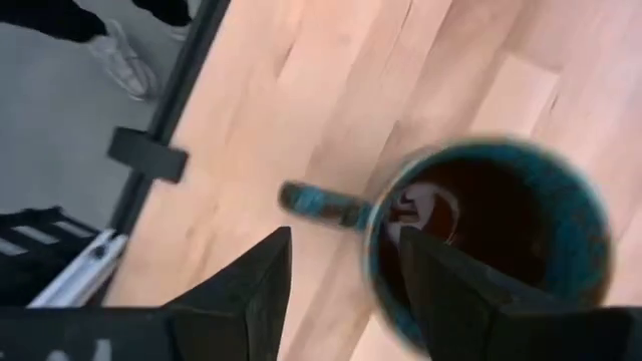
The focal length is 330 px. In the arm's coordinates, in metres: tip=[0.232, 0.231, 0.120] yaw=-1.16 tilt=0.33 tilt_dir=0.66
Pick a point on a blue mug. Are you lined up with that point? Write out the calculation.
Blue mug: pixel (576, 267)
Going straight down, the gripper lands at: (349, 221)
Gap right in the image ≈ 0.100 m
Gap up in the image ≈ -0.019 m
Image right, in the arm's axes = (cos(yaw), sin(yaw)) = (cos(-1.16), sin(-1.16)) = (0.399, -0.917)
Image up, in the arm's axes = (-sin(yaw), cos(yaw)) = (0.917, 0.399)
Move = gap right × image right + gap up × image up = 0.100 × (0.399, -0.917) + (-0.019) × (0.917, 0.399) = (0.022, -0.099) m
New position = tip + move = (0.232, 0.231) + (0.022, -0.099) = (0.254, 0.132) m
Distance to move = √(0.022² + (-0.099)²) = 0.101 m
Lined up (within 0.02 m)? 0.101 ≥ 0.02, so no
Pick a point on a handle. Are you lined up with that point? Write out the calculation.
Handle: pixel (335, 209)
Going straight down, the gripper lands at: (349, 221)
Gap right in the image ≈ -0.006 m
Gap up in the image ≈ 0.006 m
Image right, in the arm's axes = (cos(yaw), sin(yaw)) = (cos(-1.16), sin(-1.16)) = (0.399, -0.917)
Image up, in the arm's axes = (-sin(yaw), cos(yaw)) = (0.917, 0.399)
Move = gap right × image right + gap up × image up = -0.006 × (0.399, -0.917) + 0.006 × (0.917, 0.399) = (0.003, 0.008) m
New position = tip + move = (0.232, 0.231) + (0.003, 0.008) = (0.235, 0.239) m
Distance to move = √(0.003² + 0.008²) = 0.009 m
Lined up (within 0.02 m)? 0.009 < 0.02, so yes
